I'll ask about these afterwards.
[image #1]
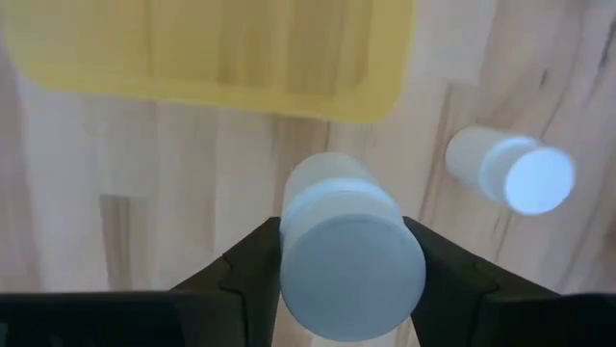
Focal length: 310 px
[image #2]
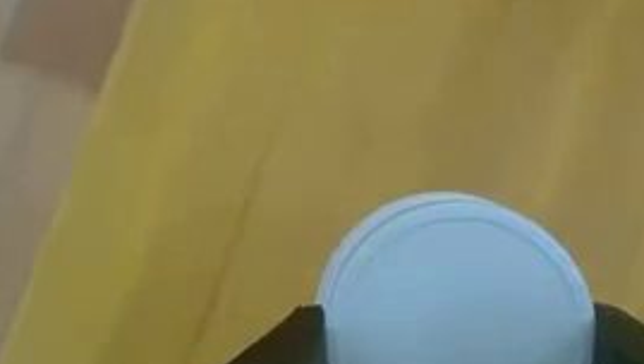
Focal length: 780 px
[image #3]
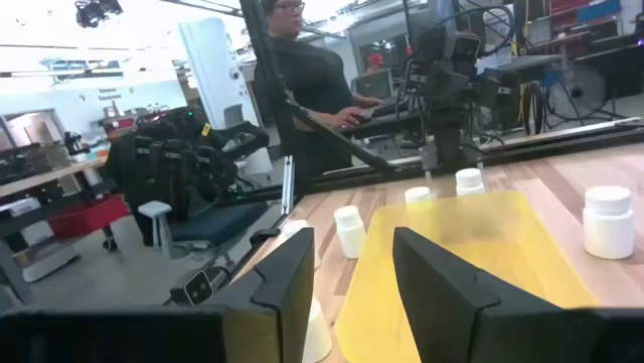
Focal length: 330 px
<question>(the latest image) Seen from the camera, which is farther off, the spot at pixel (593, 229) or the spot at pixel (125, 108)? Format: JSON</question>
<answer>{"value": "spot at pixel (125, 108)"}</answer>
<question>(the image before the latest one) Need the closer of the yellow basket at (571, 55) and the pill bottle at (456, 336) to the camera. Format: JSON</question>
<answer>{"value": "pill bottle"}</answer>
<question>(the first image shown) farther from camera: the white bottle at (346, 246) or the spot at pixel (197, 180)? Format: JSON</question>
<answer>{"value": "spot at pixel (197, 180)"}</answer>
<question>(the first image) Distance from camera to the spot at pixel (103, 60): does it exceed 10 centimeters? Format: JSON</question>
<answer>{"value": true}</answer>
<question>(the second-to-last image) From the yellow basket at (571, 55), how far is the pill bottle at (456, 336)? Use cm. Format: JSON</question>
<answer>{"value_cm": 17.5}</answer>
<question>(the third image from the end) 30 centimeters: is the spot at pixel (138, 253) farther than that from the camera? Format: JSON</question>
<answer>{"value": false}</answer>
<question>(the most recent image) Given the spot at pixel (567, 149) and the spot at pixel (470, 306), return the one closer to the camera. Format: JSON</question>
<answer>{"value": "spot at pixel (470, 306)"}</answer>
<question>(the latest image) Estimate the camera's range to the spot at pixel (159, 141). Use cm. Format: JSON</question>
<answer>{"value_cm": 78.6}</answer>
